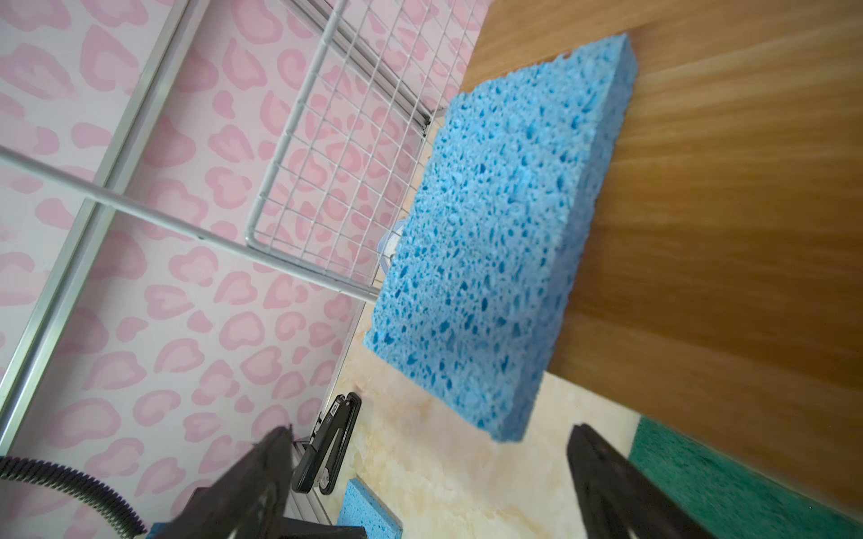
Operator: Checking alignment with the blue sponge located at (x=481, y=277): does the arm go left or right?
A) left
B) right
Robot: B)
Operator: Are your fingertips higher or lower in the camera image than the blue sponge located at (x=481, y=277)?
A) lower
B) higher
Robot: A)
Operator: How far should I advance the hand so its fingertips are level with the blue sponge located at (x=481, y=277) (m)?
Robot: 0.028 m
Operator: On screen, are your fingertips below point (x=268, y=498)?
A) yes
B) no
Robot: B)
